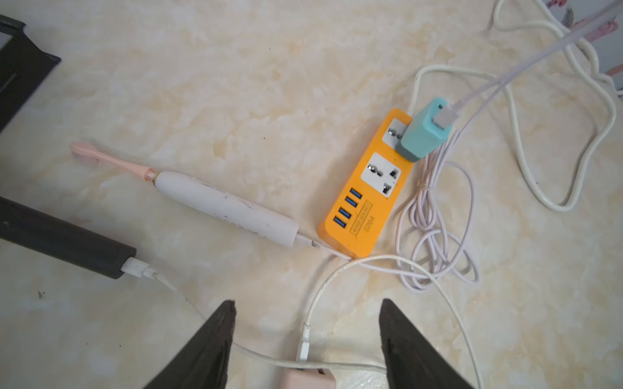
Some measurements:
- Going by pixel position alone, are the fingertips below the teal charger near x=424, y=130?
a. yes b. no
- a. yes
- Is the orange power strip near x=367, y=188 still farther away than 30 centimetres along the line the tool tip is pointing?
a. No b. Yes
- a. No
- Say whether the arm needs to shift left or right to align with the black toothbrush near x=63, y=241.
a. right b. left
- b. left
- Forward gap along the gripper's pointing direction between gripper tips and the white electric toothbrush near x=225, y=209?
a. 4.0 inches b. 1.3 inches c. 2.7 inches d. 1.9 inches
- a. 4.0 inches
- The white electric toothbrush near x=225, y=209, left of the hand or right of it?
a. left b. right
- a. left
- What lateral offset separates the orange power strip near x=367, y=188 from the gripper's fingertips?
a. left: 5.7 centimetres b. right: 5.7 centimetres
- b. right: 5.7 centimetres
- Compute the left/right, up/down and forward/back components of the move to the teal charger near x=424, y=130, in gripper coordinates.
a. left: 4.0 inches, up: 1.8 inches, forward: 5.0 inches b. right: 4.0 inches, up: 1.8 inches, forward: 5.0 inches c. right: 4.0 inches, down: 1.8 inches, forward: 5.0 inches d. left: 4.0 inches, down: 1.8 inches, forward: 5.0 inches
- b. right: 4.0 inches, up: 1.8 inches, forward: 5.0 inches
